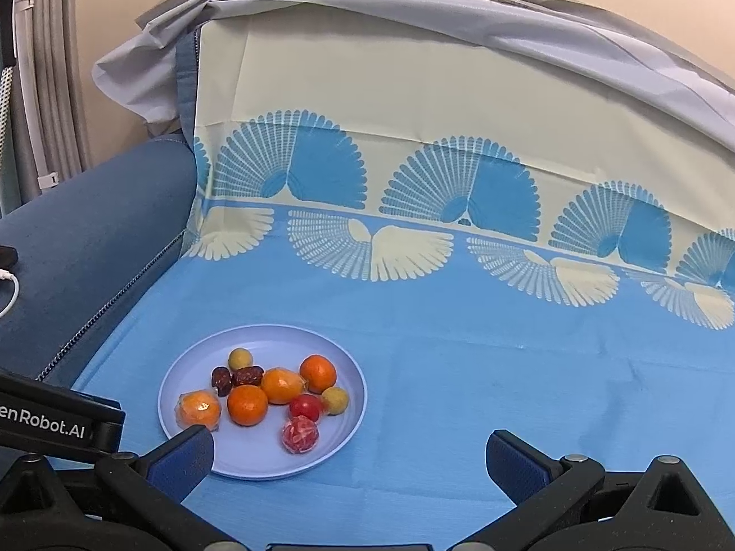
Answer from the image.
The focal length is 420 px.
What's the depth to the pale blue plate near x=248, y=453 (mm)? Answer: 350mm
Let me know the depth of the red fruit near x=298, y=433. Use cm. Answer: 34.5cm
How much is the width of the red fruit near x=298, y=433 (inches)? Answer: 1.3in
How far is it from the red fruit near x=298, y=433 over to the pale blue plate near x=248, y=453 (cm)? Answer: 5.0cm
